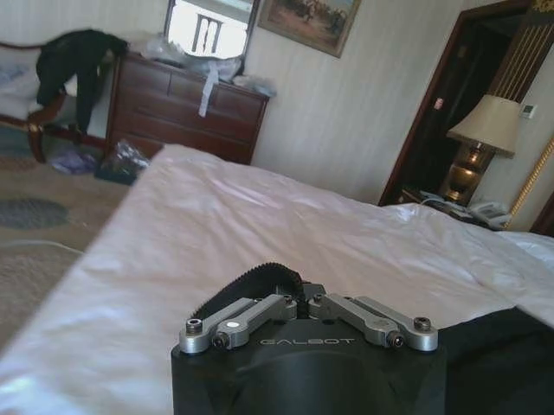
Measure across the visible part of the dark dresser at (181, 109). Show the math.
True span: about 116.5 cm
Opposite edges: (111, 101), (262, 120)
Span in pixels = sqrt((262 - 111)^2 + (120 - 101)^2) = 152 px
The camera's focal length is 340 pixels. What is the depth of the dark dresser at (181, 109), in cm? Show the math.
Depth = focal length * true span / span in pixels = 340 * 116.5 / 152 = 260.6 cm
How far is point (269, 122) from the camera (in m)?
3.302
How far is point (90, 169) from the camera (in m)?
2.475
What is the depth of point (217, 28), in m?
2.886
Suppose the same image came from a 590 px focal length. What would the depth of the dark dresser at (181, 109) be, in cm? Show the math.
Depth = focal length * true span / span in pixels = 590 * 116.5 / 152 = 452.2 cm
